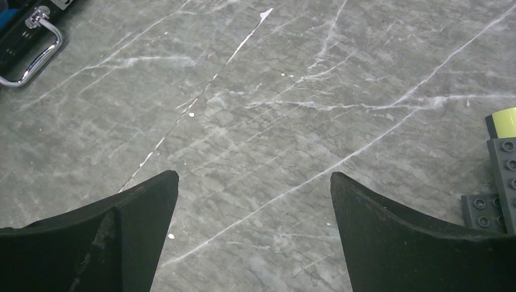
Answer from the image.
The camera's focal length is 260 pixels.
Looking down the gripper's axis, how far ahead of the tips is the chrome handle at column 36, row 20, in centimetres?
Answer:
26.9cm forward.
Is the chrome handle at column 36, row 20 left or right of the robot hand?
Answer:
Confirmed: left.
